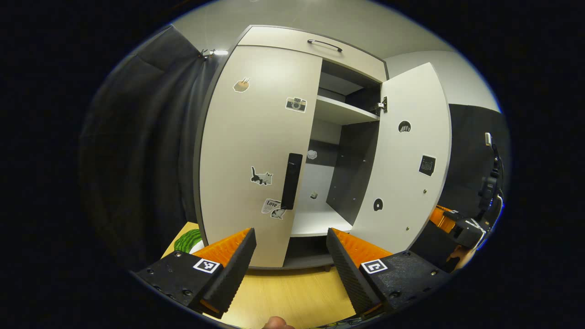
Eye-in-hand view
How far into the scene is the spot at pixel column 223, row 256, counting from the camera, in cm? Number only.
8.5
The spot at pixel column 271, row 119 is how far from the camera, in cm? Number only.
30.7
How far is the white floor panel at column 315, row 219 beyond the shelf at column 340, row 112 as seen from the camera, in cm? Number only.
10.1
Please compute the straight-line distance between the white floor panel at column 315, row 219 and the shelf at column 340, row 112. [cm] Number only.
45.8
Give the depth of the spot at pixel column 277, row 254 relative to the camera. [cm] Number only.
40.2
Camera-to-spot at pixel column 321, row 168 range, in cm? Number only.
69.5
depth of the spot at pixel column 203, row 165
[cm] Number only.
29.6
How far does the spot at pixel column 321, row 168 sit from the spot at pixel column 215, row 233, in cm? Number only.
55.1
